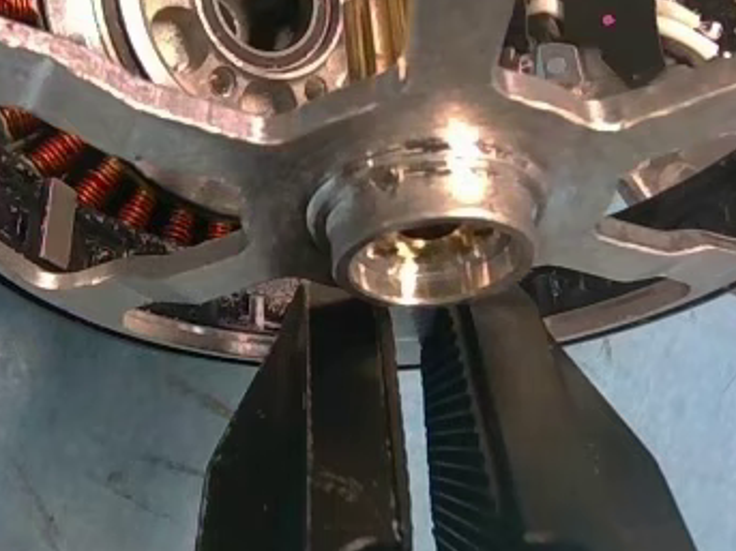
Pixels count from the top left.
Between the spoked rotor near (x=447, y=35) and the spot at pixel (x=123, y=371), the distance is 9.1cm.
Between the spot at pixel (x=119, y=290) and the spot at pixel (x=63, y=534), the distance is 5.7cm.
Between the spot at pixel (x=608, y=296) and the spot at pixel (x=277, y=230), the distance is 4.2cm.
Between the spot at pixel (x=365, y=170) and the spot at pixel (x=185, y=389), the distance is 8.2cm.
